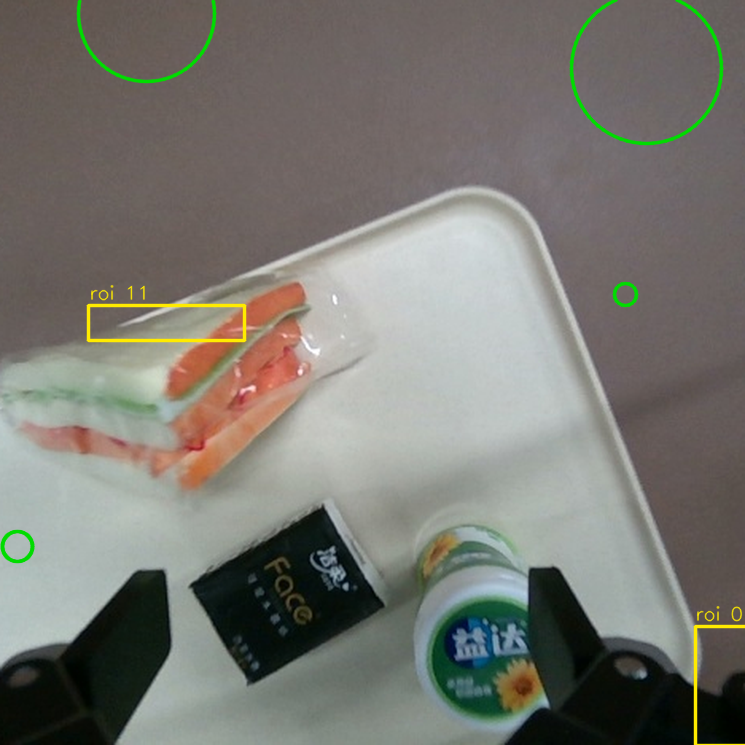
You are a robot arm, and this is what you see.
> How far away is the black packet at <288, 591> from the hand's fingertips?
13.1 cm
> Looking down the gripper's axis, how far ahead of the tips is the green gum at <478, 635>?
5.4 cm
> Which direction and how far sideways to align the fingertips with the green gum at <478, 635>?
4.0 cm right
